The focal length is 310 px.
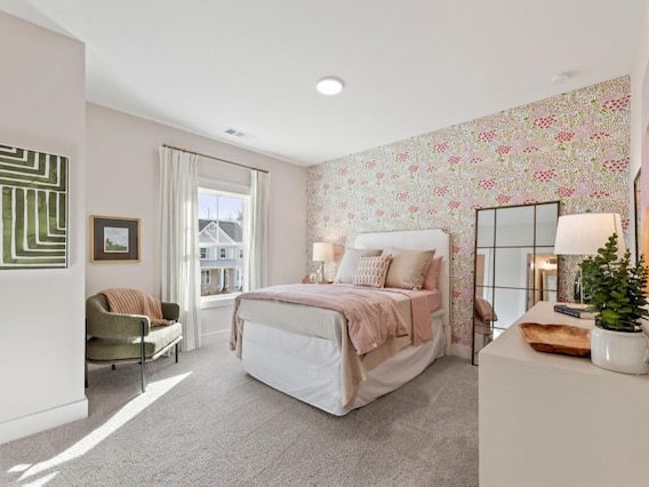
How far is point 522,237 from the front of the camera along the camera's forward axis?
2.97 m

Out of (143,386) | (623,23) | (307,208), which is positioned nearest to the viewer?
(623,23)

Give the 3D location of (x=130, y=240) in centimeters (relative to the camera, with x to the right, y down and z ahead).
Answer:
(-206, -3, 341)

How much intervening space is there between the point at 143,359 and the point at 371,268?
2.27 m

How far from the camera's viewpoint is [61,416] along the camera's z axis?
2.16 m

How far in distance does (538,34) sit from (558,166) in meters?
1.26

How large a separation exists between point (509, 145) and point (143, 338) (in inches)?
151

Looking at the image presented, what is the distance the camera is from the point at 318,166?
510cm

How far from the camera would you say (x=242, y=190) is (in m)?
4.40

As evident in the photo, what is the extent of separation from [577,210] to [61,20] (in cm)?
416

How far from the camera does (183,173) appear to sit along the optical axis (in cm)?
376

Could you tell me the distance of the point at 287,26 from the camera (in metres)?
2.04

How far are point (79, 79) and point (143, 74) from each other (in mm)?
502

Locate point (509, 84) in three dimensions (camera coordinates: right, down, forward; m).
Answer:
(1.61, -1.39, 2.64)

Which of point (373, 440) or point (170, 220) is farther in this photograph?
point (170, 220)

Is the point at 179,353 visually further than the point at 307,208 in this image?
No

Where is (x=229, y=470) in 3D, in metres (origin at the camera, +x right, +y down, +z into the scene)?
(-0.51, 1.22, 1.69)

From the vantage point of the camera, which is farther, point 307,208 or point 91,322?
point 307,208

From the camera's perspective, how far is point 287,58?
2367 mm

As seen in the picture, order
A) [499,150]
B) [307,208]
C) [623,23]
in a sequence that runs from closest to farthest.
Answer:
[623,23], [499,150], [307,208]

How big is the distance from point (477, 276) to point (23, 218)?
378cm

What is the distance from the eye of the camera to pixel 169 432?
6.72ft

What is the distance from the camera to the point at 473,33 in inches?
80.4
